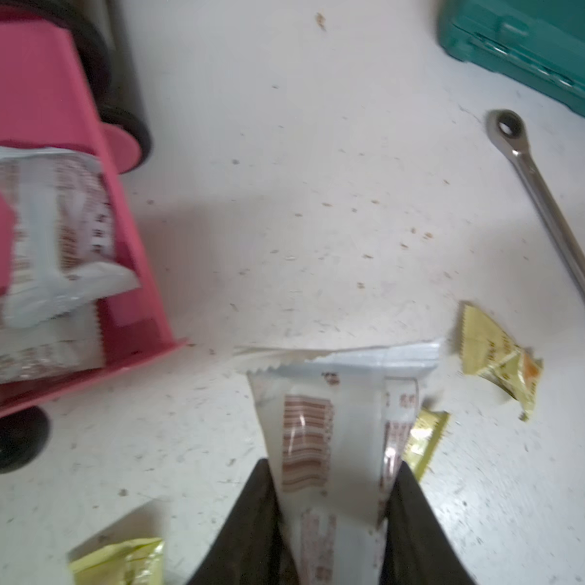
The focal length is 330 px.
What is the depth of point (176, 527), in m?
0.202
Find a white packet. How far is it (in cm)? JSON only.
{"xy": [66, 271], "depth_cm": 15.0}
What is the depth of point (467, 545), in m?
0.232
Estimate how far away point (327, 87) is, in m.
0.295
